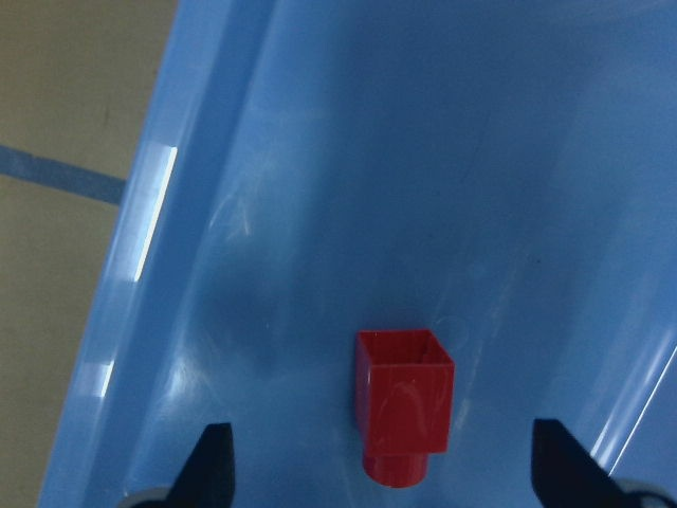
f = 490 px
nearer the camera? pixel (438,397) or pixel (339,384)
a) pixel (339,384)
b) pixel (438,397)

b)

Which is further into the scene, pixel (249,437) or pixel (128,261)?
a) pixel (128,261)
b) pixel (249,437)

b)

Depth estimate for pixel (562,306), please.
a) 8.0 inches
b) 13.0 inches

a)

